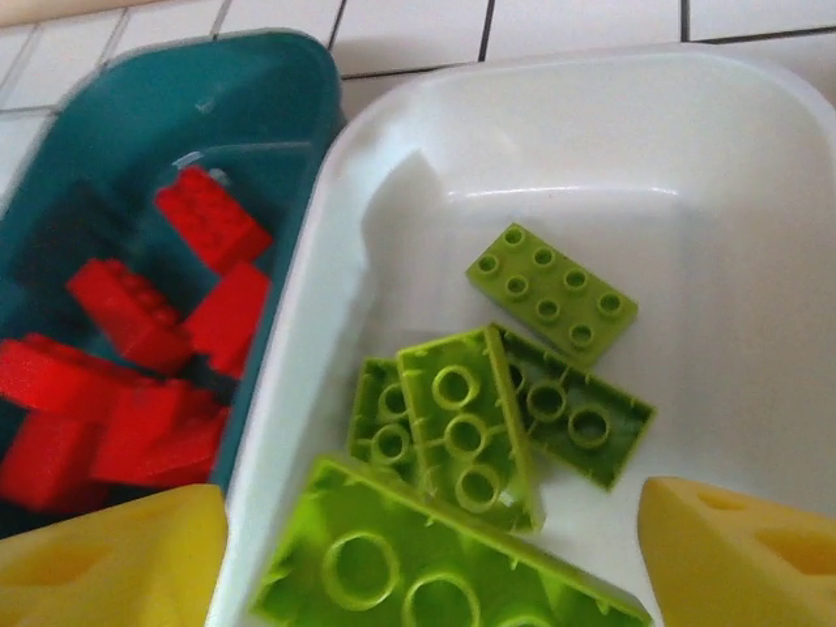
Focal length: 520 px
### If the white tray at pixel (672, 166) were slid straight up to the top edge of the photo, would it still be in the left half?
no

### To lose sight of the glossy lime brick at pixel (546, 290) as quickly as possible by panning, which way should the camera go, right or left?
left

